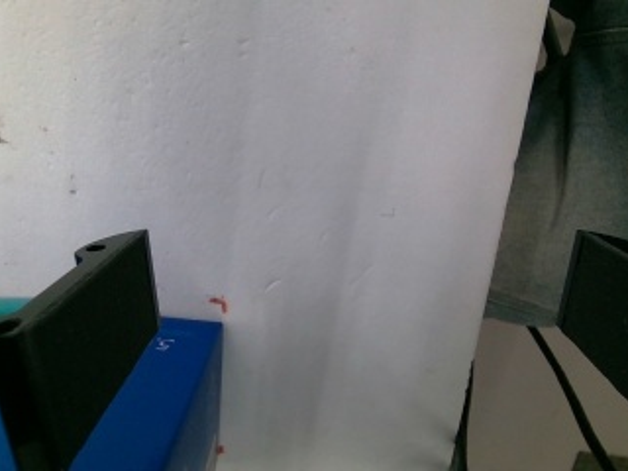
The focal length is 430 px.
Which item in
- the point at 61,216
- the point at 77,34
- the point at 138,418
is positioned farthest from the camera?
the point at 61,216

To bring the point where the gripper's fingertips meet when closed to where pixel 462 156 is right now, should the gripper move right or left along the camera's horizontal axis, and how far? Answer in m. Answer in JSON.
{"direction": "right", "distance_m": 0.063}

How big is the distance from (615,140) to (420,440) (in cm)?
24.8

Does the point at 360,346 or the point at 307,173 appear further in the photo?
the point at 360,346

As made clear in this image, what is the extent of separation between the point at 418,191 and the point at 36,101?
0.625 feet

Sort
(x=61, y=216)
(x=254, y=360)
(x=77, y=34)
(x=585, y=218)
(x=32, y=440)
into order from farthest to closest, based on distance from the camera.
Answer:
(x=585, y=218) → (x=254, y=360) → (x=61, y=216) → (x=77, y=34) → (x=32, y=440)

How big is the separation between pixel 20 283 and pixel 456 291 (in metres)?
0.233

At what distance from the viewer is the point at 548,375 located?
984 mm

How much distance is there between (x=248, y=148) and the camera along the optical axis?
210mm

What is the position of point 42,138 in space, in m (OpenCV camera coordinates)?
(-0.132, -0.047, 0.207)

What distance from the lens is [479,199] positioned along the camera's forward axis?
218mm

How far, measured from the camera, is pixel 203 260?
225mm

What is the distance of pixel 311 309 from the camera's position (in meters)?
0.233

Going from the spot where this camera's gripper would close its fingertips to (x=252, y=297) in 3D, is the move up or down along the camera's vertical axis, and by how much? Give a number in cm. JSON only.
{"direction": "down", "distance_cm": 2.6}

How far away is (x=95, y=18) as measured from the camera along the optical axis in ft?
0.636

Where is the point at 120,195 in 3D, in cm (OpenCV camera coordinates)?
(-9.7, -2.0, 21.5)

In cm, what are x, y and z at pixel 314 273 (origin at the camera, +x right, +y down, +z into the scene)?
(0.1, 2.0, 22.8)

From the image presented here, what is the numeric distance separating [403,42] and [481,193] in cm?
8.4

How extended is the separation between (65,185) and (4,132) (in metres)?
0.036

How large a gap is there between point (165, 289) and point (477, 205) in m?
0.170

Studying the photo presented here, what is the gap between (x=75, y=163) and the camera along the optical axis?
0.691ft

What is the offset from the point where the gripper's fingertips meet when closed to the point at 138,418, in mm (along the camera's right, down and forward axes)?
(-76, 60, 44)

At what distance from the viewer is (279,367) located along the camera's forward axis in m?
0.242

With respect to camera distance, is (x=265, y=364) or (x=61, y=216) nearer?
(x=61, y=216)

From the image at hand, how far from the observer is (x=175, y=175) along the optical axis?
21.3cm

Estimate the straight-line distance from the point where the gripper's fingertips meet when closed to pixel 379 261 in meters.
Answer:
0.116

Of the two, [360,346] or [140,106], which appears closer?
[140,106]
